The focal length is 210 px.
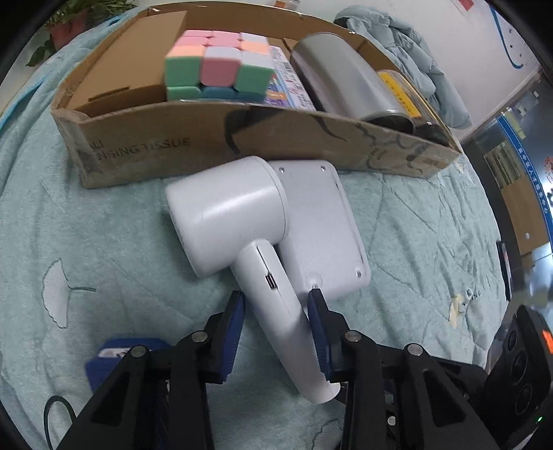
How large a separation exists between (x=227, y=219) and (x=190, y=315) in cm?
6.3

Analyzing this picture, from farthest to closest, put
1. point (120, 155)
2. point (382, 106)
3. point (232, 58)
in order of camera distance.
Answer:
point (382, 106)
point (120, 155)
point (232, 58)

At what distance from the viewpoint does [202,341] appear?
71 millimetres

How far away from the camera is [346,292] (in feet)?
0.444

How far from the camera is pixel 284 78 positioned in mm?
162

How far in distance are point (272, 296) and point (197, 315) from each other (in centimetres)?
4.9

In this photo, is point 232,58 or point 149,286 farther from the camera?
point 149,286

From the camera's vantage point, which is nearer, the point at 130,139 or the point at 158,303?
the point at 130,139

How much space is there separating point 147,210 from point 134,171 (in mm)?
29

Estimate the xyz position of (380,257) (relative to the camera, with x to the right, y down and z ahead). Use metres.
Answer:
(0.091, 0.015, 0.170)

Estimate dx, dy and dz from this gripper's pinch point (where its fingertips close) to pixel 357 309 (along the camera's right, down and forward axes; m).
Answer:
(0.062, 0.018, 0.017)

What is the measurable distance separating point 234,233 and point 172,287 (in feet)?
0.180

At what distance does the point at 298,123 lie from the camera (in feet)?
0.381

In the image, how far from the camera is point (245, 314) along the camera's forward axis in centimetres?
12.4

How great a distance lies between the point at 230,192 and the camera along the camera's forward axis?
0.100m

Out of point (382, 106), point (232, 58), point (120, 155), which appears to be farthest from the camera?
point (382, 106)

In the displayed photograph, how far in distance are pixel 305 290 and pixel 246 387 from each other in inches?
2.84

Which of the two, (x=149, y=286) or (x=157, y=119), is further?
(x=149, y=286)

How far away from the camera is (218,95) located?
0.089 m

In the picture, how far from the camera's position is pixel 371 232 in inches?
6.89

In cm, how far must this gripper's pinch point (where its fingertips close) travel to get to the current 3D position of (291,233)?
4.0

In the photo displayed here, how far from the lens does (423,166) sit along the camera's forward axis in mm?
205

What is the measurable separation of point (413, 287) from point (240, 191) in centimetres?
18.0

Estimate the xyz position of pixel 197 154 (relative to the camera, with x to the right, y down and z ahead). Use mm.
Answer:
(-51, -55, 123)

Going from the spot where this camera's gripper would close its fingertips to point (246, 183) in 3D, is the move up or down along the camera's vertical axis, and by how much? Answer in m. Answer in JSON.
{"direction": "up", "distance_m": 0.063}

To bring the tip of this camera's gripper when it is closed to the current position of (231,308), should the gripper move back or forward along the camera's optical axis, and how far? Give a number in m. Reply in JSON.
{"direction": "back", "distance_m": 0.034}

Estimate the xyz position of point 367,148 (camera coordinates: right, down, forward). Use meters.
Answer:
(0.077, -0.076, 0.155)
